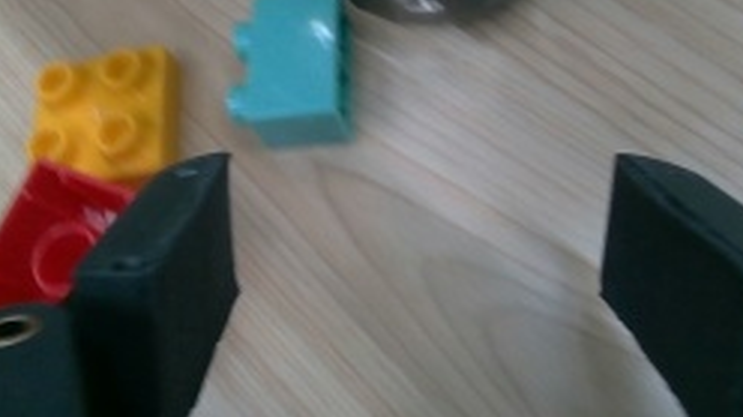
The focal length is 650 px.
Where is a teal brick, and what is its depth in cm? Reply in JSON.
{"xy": [295, 67], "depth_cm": 13.3}
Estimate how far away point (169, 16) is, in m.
0.164
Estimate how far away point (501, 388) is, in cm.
11.6
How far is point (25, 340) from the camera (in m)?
0.062
